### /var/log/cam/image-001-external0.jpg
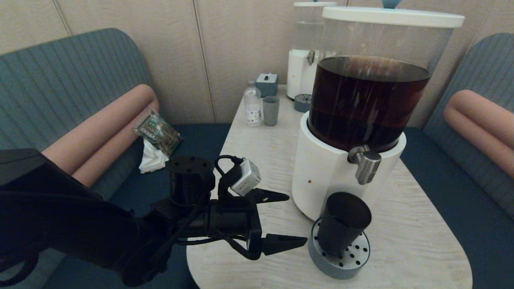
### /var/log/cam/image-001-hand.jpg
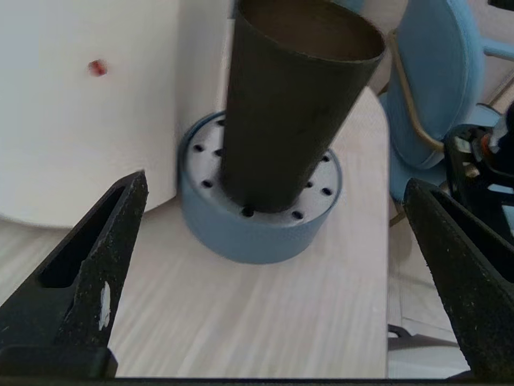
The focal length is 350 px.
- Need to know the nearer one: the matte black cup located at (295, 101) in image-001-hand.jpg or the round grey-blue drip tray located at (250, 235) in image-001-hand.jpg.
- the matte black cup
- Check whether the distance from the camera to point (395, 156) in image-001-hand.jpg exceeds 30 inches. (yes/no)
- yes
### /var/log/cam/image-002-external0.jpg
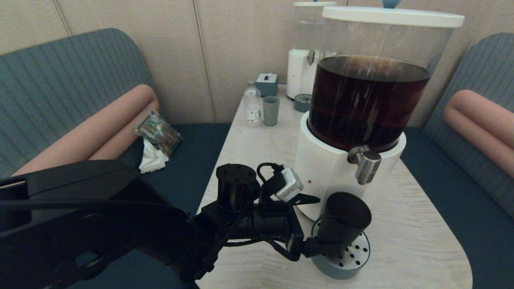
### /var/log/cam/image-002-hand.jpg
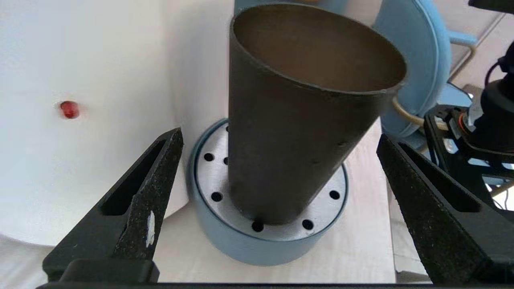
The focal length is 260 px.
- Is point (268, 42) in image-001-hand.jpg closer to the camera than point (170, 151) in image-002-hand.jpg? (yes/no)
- no
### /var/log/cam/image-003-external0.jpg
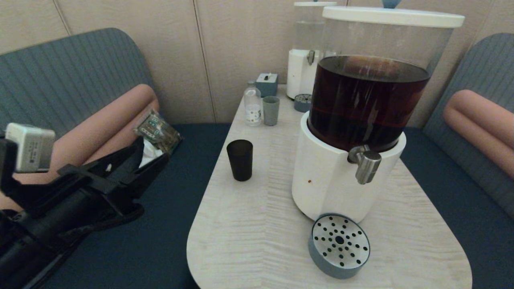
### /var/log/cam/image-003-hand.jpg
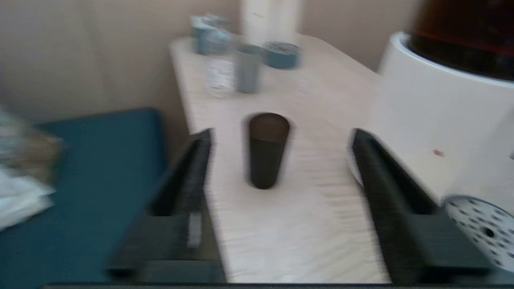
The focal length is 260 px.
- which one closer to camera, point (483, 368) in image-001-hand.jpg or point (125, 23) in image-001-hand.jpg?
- point (483, 368) in image-001-hand.jpg
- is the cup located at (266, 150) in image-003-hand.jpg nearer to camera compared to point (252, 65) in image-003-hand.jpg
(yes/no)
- yes
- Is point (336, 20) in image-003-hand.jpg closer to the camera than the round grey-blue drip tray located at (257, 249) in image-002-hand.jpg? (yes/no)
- no
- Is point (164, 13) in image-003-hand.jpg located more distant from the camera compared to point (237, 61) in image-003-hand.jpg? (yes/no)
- yes
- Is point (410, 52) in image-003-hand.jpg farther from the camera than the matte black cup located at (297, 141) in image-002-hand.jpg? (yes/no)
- yes
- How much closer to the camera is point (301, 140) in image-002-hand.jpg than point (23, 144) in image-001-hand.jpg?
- 2.9 inches
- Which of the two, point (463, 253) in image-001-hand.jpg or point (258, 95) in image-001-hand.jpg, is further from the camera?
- point (258, 95) in image-001-hand.jpg
